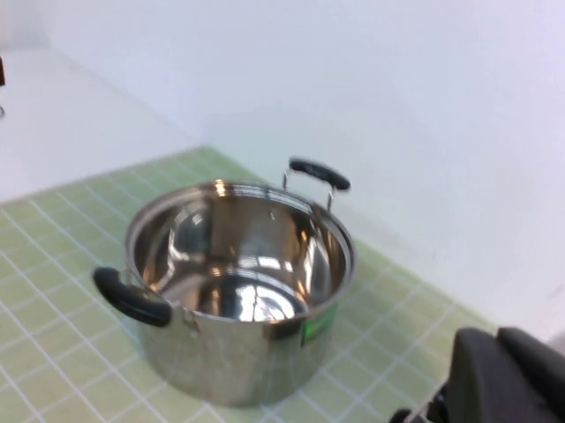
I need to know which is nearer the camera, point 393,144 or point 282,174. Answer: Point 393,144
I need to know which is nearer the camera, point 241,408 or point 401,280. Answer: Point 241,408
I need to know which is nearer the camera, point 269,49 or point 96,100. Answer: Point 269,49
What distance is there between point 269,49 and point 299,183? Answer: Around 209 millimetres
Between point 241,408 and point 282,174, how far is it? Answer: Around 443 millimetres
